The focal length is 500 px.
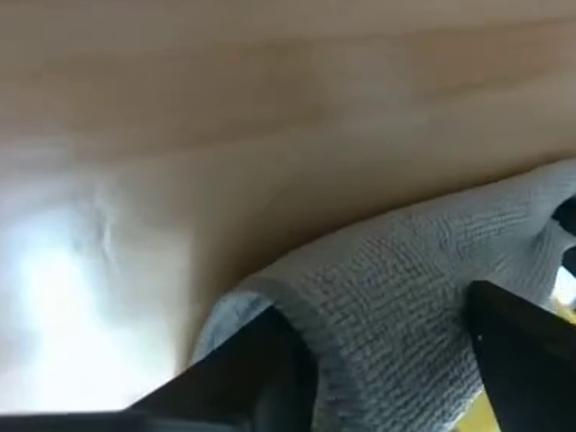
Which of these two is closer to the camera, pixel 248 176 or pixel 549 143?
pixel 248 176

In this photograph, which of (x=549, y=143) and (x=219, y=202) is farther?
(x=549, y=143)

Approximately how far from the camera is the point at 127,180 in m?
0.07

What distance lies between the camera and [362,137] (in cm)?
8.9

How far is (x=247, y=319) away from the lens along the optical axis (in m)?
0.10

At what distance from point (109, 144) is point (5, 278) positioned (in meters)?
0.03

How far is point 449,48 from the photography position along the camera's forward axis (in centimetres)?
8.1

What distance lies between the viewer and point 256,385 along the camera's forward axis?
0.06m

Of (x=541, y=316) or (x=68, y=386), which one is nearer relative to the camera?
(x=541, y=316)

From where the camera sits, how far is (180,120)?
6.6 cm

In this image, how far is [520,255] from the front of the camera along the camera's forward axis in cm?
13.3

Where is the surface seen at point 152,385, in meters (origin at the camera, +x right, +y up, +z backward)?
(-0.031, -0.040, -0.122)

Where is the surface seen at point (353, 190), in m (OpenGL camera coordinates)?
(0.014, 0.005, -0.101)

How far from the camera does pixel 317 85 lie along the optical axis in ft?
0.24

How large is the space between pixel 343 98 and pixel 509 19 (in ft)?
0.11

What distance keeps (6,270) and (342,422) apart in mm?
55

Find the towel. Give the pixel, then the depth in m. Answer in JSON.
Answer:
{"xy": [385, 328], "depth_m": 0.089}

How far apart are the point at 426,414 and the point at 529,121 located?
77 millimetres
